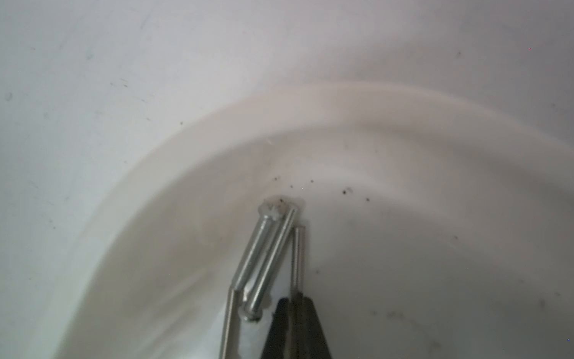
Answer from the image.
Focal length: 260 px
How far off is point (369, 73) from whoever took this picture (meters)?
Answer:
0.10 m
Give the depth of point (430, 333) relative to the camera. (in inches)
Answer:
4 in
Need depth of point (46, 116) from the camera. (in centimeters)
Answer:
11 cm
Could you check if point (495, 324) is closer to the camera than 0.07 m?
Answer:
no
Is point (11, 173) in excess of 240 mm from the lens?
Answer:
no
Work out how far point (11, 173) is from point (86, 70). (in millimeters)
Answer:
56 mm
